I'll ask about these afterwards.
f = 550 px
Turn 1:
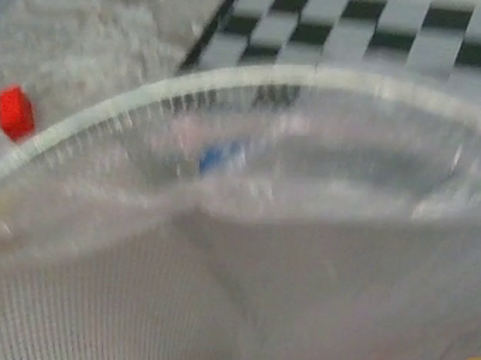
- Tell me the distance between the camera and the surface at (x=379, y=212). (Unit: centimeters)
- Around 18.8 cm
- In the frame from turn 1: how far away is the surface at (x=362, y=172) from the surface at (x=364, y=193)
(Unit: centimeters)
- Around 0.7 cm
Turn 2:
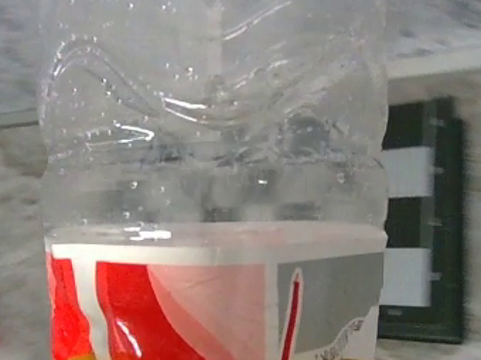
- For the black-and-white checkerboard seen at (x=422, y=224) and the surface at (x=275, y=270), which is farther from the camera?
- The black-and-white checkerboard seen at (x=422, y=224)
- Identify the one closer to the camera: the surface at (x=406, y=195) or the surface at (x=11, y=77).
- The surface at (x=406, y=195)
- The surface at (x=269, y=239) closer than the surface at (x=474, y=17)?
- Yes
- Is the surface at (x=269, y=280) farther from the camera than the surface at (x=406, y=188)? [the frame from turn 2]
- No
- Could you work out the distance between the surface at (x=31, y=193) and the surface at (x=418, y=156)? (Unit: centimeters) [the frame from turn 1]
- Around 13.8 cm
